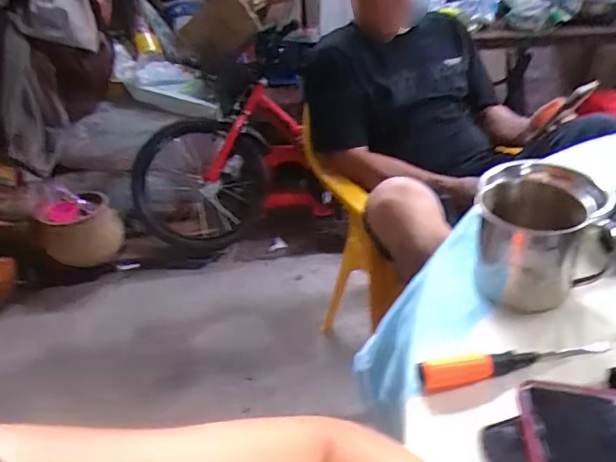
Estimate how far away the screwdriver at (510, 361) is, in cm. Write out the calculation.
Edge pixels: (420, 379), (609, 342)
Physical size parallel to the image plane ≈ 15.1 cm
Apparent size = √((609 - 420)² + (379 - 342)²) = 193 px
Focal length ≈ 500 px
Distance = focal length × physical size / apparent size = 500 × 15.1 / 193 = 39.1 cm
